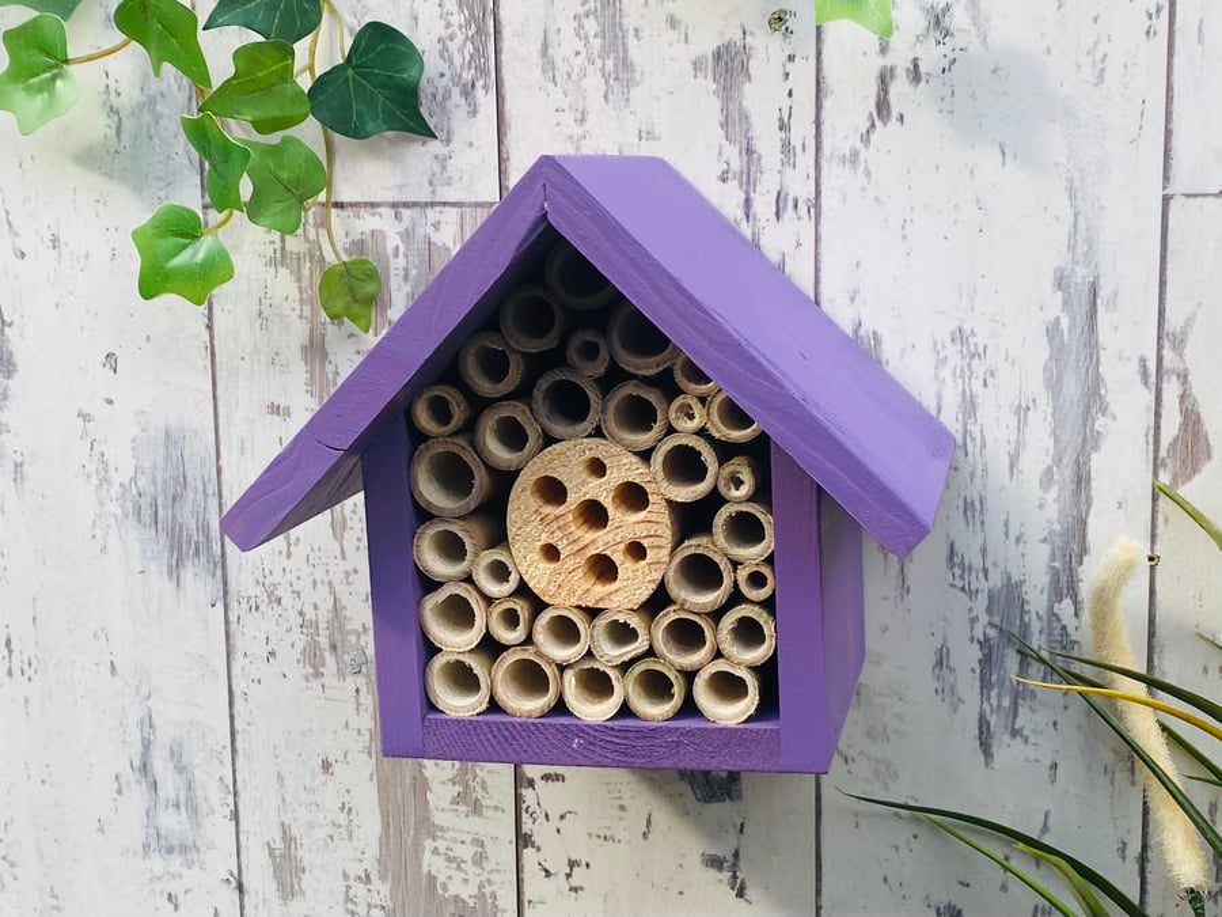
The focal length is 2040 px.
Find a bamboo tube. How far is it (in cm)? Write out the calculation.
Position in the image: (450, 477)
Endpoints: (412, 457), (488, 497)
Size in the image = sqrt((488 - 412)^2 + (497 - 457)^2) = 86 px
Actual size ≈ 2.2 cm
Depth = focal length * actual size / size in the image = 2040 * 2.2 / 86 = 52.2 cm
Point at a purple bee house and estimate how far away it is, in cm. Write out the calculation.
Position in the image: (743, 352)
Endpoints: (314, 417), (938, 499)
Size in the image = sqrt((938 - 314)^2 + (499 - 417)^2) = 629 px
Actual size ≈ 15.8 cm
Depth = focal length * actual size / size in the image = 2040 * 15.8 / 629 = 51.2 cm
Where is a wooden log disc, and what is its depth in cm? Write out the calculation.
Position in the image: (589, 526)
Endpoints: (543, 450), (637, 606)
Size in the image = sqrt((637 - 543)^2 + (606 - 450)^2) = 182 px
Actual size ≈ 4.6 cm
Depth = focal length * actual size / size in the image = 2040 * 4.6 / 182 = 51.6 cm
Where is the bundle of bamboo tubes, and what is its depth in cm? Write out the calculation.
Position in the image: (588, 518)
Endpoints: (527, 277), (641, 717)
Size in the image = sqrt((641 - 527)^2 + (717 - 277)^2) = 455 px
Actual size ≈ 11.7 cm
Depth = focal length * actual size / size in the image = 2040 * 11.7 / 455 = 52.5 cm
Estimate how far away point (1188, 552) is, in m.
0.60
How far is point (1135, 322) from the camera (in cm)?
59.1
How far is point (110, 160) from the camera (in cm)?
64.4
